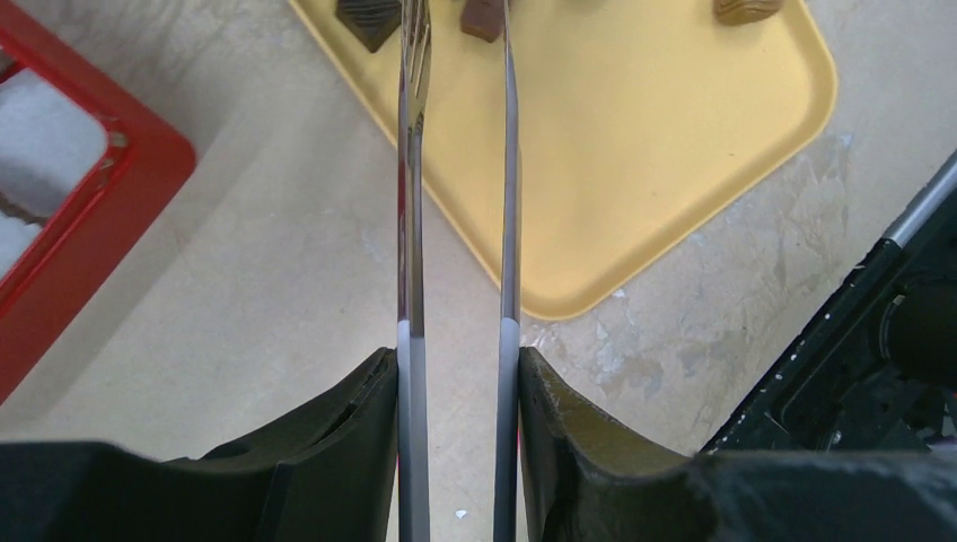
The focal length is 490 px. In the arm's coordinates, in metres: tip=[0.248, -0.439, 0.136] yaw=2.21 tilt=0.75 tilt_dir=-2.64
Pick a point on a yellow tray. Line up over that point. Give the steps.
Yellow tray: at (673, 102)
Going straight down, the gripper lands at: (444, 301)
Error right in the image: about 0.125 m
Error up in the image: about 0.110 m
Image right, in the arm's axes = (cos(yaw), sin(yaw)) = (cos(2.21), sin(2.21)) = (-0.597, 0.803)
Image up, in the arm's axes = (-sin(yaw), cos(yaw)) = (-0.803, -0.597)
Move = error right * image right + error up * image up = 0.125 * (-0.597, 0.803) + 0.110 * (-0.803, -0.597) = (-0.163, 0.035) m
Goal = tip + move = (0.248, -0.439) + (-0.163, 0.035) = (0.085, -0.404) m
Length of the move = sqrt((-0.163)^2 + 0.035^2) = 0.167 m
Lined up to begin with (within 0.02 m)? 0.167 >= 0.02, so no
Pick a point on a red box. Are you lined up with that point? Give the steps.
Red box: at (117, 200)
Going straight down, the gripper lands at: (444, 301)
Error right in the image: about -0.137 m
Error up in the image: about 0.051 m
Image right, in the arm's axes = (cos(yaw), sin(yaw)) = (cos(2.21), sin(2.21)) = (-0.597, 0.803)
Image up, in the arm's axes = (-sin(yaw), cos(yaw)) = (-0.803, -0.597)
Move = error right * image right + error up * image up = -0.137 * (-0.597, 0.803) + 0.051 * (-0.803, -0.597) = (0.041, -0.140) m
Goal = tip + move = (0.248, -0.439) + (0.041, -0.140) = (0.289, -0.579) m
Length of the move = sqrt(0.041^2 + (-0.140)^2) = 0.146 m
Lined up (within 0.02 m)? 0.146 >= 0.02, so no
